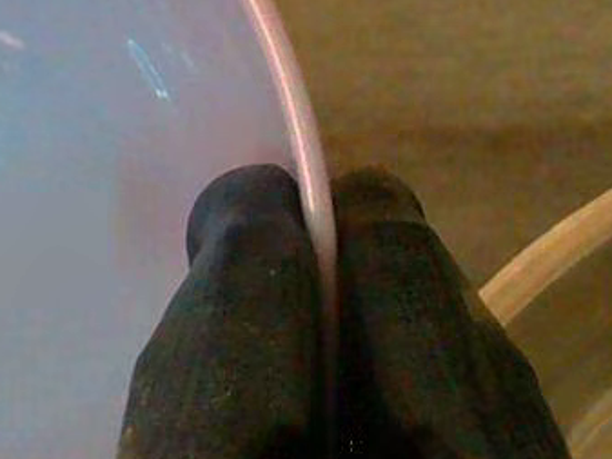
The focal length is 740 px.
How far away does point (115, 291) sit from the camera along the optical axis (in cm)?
11.8

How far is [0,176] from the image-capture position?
0.395 ft

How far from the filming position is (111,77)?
0.111m

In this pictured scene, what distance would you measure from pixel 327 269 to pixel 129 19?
0.172 feet

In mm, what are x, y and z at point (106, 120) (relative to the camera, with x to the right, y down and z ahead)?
(-32, -17, 114)

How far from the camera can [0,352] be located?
0.406ft

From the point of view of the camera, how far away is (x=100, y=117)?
11.4 cm

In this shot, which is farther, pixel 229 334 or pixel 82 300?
pixel 82 300

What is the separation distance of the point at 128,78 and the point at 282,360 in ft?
0.208

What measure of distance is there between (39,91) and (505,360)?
0.278ft

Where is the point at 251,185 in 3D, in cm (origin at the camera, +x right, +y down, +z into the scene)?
(-0.6, -0.5, 8.3)

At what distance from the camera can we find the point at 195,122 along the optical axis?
4.20 inches

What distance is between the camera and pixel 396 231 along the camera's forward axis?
0.253 feet

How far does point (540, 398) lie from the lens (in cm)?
6.8

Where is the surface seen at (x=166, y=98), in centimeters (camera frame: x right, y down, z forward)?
(-2.1, -2.0, 10.8)

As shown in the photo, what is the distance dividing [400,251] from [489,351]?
0.042 ft

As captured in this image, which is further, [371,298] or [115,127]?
[115,127]

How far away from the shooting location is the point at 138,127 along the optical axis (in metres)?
0.112

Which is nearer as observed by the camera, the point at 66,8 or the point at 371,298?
the point at 371,298

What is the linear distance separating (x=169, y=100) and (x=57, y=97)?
21 mm
